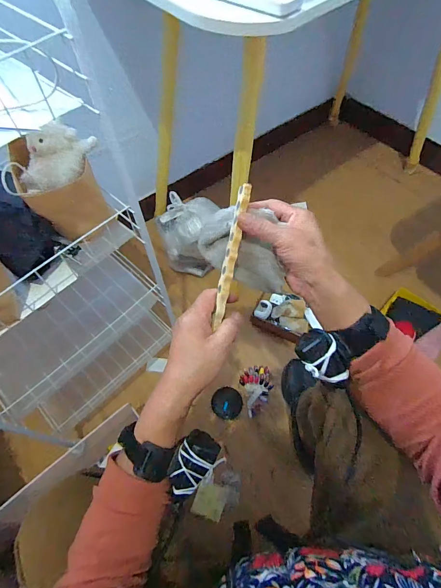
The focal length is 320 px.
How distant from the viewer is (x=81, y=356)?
63.8 centimetres

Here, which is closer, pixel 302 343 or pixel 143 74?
pixel 302 343

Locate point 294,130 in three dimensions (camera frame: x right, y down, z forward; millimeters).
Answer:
(335, -740, 1459)

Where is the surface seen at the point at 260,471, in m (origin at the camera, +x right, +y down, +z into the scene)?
(0.098, 0.437, 0.796)

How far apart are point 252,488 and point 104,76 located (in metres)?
1.086

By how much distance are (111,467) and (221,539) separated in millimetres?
528

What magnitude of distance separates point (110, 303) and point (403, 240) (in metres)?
0.959

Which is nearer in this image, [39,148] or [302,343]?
[302,343]

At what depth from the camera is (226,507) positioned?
0.755 metres

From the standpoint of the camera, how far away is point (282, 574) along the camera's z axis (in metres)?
0.272

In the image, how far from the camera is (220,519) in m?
0.741

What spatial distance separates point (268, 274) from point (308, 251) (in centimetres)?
5.5

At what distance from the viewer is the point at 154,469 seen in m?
0.332

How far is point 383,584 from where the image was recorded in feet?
0.732

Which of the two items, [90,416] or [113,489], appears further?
[90,416]

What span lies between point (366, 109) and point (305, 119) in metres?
0.250

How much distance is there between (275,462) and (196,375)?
599 mm

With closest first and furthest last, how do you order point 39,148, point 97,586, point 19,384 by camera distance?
point 97,586 < point 39,148 < point 19,384

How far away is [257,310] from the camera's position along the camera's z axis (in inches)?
36.78

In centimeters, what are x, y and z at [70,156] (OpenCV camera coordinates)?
(-20.1, -18.4, 43.4)

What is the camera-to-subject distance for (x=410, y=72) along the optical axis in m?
1.191

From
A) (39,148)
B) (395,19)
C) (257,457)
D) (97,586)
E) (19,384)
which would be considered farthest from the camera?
(395,19)

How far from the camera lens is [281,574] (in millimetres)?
274
